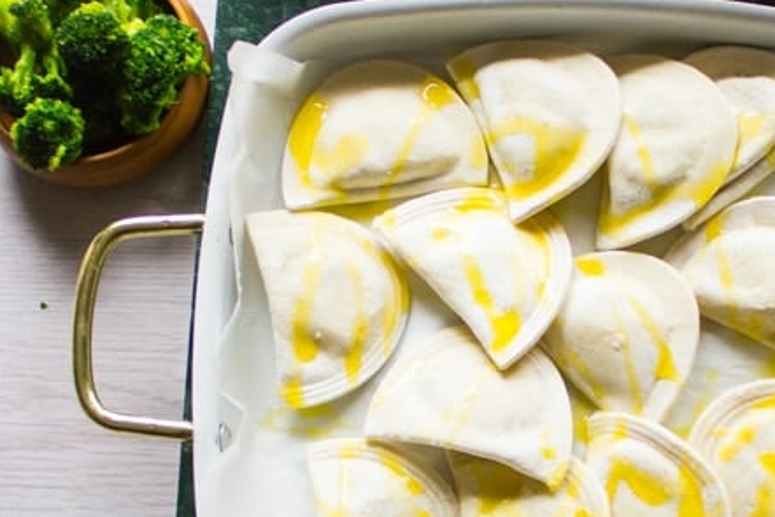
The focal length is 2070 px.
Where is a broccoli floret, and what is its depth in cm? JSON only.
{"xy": [156, 70], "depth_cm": 82.8}
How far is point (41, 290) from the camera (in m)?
0.896
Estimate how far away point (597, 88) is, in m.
0.827
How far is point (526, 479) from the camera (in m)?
0.819
